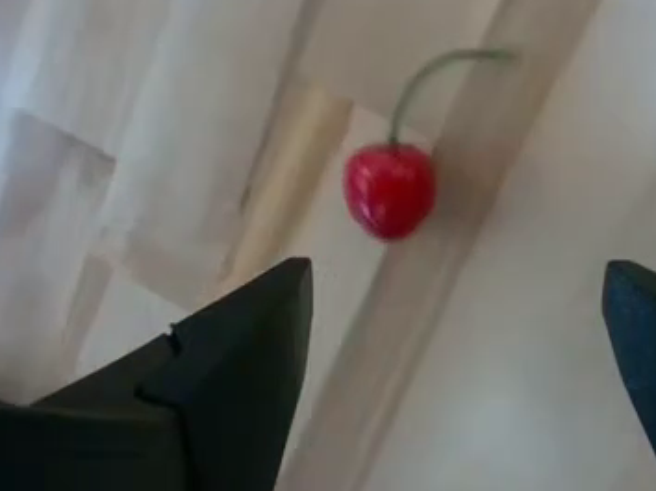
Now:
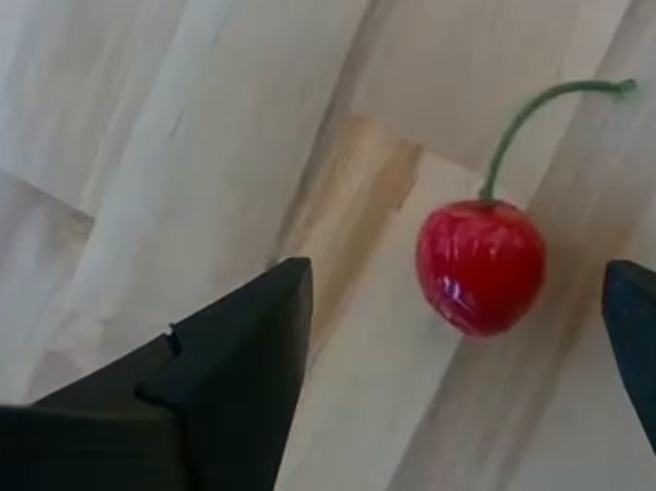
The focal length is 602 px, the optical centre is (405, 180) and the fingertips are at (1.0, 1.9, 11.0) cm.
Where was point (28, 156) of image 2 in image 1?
[64, 112]
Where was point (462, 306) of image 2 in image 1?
[374, 224]
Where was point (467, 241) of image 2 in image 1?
[372, 174]
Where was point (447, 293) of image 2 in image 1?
[364, 214]
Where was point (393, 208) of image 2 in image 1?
[333, 148]
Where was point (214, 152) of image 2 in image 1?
[200, 107]
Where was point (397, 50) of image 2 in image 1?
[332, 26]
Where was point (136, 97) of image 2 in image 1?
[141, 64]
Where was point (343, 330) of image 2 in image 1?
[301, 239]
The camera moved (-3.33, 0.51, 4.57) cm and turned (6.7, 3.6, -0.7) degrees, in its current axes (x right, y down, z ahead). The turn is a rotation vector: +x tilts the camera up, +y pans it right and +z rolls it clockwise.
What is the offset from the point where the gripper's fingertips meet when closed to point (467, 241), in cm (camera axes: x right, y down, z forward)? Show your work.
In image 1: (372, 174)
Lens distortion: small
Corrected for the turn = (372, 174) rotated by (-6.7, -3.6, 0.7) degrees = (333, 244)
Disparity in x = 333 - 467 = -134 px
Pixels from centre = 333 - 405 = -72 px
Depth = (focal length * move right - pixels from centre * move ahead) / disparity = (602 * (-3.33) - (-72) * 4.57) / (-134) = (-2004.66 - (-329.04)) / (-134) = -1675.62 / (-134) = 12.5 cm
Right of the camera = (x - centre x) * depth / focal length = (467 - 405) * 12.5 / 602 = 1.3 cm
Down from the camera = (y - centre y) * depth / focal length = (241 - 180) * 12.5 / 602 = 1.3 cm
Offset = (right, down, depth) - fingertips = (1.3, 1.3, 12.5) - (1.0, 1.9, 11.0) = (0.3, -0.6, 1.5) cm
If I closed now, would that point be between the fingertips? no
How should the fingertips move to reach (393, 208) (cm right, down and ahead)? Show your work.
In image 1: (333, 148)
Lens distortion: small
Corrected for the turn = (333, 148) rotated by (-6.7, -3.6, 0.7) degrees = (294, 217)
Disparity in x = 294 - 393 = -99 px
Pixels from centre = 294 - 405 = -111 px
Depth = (focal length * move right - pixels from centre * move ahead) / disparity = (602 * (-3.33) - (-111) * 4.57) / (-99) = (-2004.66 - (-507.27)) / (-99) = -1497.39 / (-99) = 15.1 cm
Right of the camera = (x - centre x) * depth / focal length = (393 - 405) * 15.1 / 602 = -0.3 cm
Down from the camera = (y - centre y) * depth / focal length = (208 - 180) * 15.1 / 602 = 0.7 cm
Offset = (right, down, depth) - fingertips = (-0.3, 0.7, 15.1) - (1.0, 1.9, 11.0) = (-1.3, -1.2, 4.1) cm
If I closed now, would that point be between the fingertips? no
